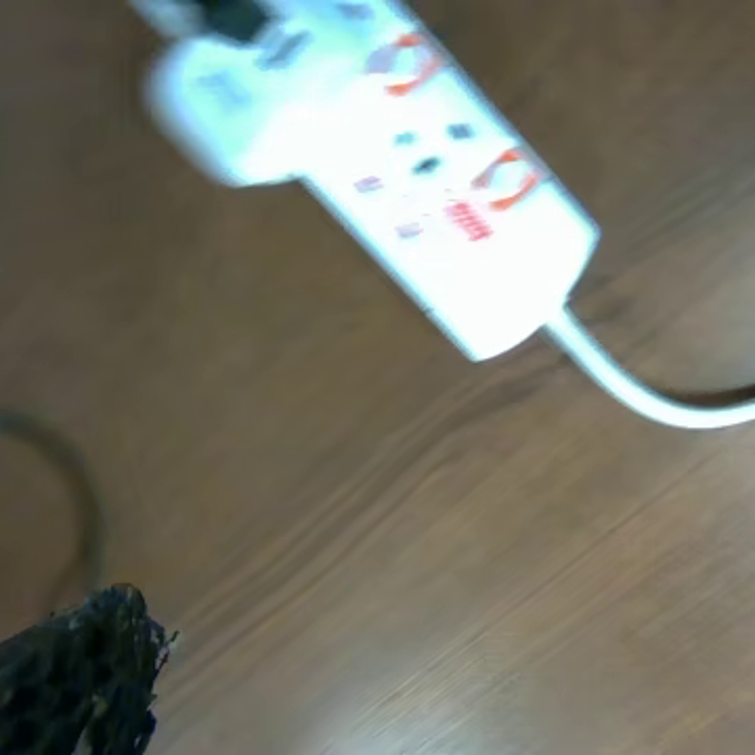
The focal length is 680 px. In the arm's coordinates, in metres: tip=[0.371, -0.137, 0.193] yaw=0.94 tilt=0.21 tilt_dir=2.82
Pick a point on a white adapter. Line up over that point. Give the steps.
White adapter: pixel (307, 91)
Going straight down, the gripper lands at: (513, 348)
Offset right in the picture ≈ -0.065 m
Offset up in the picture ≈ 0.095 m
Picture right, in the arm's axes = (cos(yaw), sin(yaw)) = (cos(0.94), sin(0.94)) = (0.590, 0.808)
Picture up, in the arm's axes = (-sin(yaw), cos(yaw)) = (-0.808, 0.590)
Move = offset right × picture right + offset up × picture up = -0.065 × (0.590, 0.808) + 0.095 × (-0.808, 0.590) = (-0.115, 0.004) m
Target = tip + move = (0.371, -0.137) + (-0.115, 0.004) = (0.256, -0.133) m
Length of the move = √((-0.115)² + 0.004²) = 0.115 m
Lined up before the move (within 0.02 m)? 0.115 ≥ 0.02, so no
